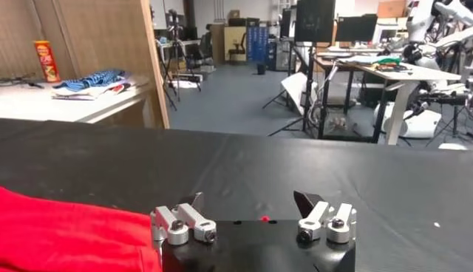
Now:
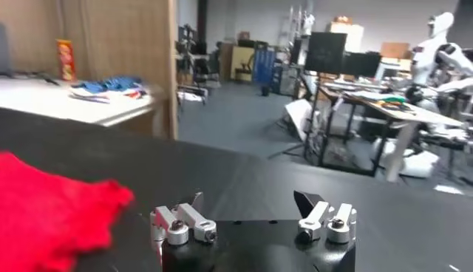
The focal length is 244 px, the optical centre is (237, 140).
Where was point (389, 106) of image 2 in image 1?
[383, 68]
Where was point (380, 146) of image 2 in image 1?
[381, 111]
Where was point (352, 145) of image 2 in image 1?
[353, 114]
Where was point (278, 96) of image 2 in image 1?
[274, 73]
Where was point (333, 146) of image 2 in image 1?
[334, 117]
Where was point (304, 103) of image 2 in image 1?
[300, 76]
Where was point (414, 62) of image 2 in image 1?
[410, 18]
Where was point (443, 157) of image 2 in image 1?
[448, 115]
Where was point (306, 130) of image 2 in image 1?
[303, 104]
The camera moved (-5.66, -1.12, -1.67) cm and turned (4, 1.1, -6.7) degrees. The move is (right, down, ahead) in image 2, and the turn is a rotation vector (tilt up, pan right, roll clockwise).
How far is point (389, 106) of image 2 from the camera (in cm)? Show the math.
In image 1: (383, 68)
Lens distortion: small
With the camera's turn undone = (383, 68) rotated by (-4, -1.1, 6.7) degrees = (381, 103)
Parallax in x = 381 − 389 = -8 px, too small to triangulate
Depth ≈ 148.4 cm
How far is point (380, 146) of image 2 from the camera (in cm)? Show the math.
In image 1: (381, 111)
Lens distortion: small
With the camera's turn undone = (381, 111) rotated by (-4, -1.1, 6.7) degrees = (376, 145)
Parallax in x = 376 − 380 = -4 px, too small to triangulate
Depth ≈ 209.0 cm
